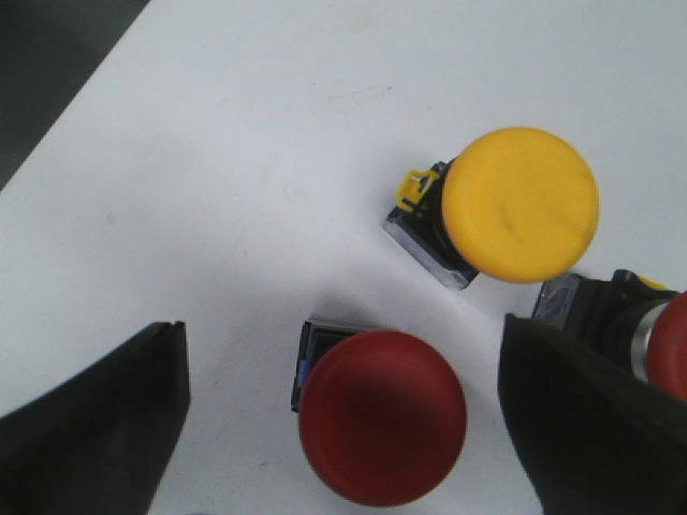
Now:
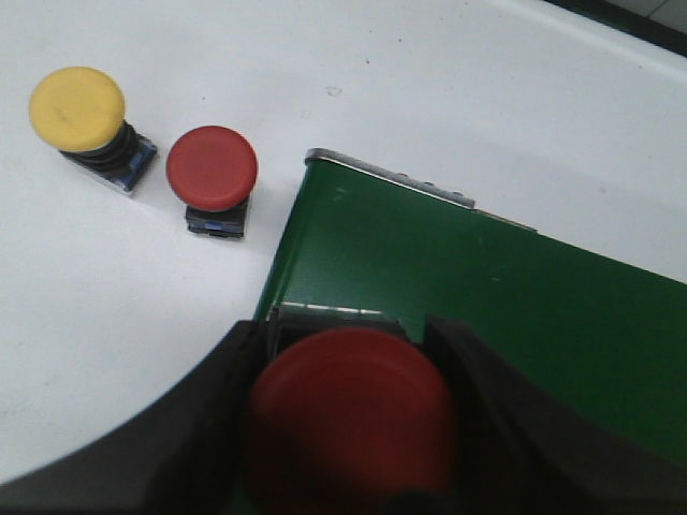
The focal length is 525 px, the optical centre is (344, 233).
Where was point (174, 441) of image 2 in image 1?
on the gripper
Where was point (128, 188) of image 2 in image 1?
[466, 284]
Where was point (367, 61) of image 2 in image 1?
out of view
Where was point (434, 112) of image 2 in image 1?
out of view
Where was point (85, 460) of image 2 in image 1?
on the gripper
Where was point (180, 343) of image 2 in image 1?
out of view
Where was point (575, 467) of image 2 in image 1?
on the gripper
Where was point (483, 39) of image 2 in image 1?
out of view
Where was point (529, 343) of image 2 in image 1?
out of view
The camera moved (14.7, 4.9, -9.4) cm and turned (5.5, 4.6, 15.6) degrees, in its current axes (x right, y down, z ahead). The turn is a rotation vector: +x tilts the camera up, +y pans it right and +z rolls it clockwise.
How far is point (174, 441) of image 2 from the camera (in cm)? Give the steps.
In image 1: it moves with the camera, so can't triangulate
Estimated depth ≈ 7.2 cm
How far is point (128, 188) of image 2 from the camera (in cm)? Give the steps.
In image 1: (466, 284)
Lens distortion: small
Corrected for the turn = (466, 284) rotated by (-5.5, -4.6, -15.6) degrees = (440, 305)
Disparity in x = 440 - 128 = 312 px
Pixels from centre = 440 - 344 = 96 px
Depth = (focal length × move right - pixels from centre × move ahead) / disparity = (525 × 14.7 - 96 × (-9.4)) / 312 = (7717.5 - (-902.4)) / 312 = 8619.9 / 312 = 27.6 cm
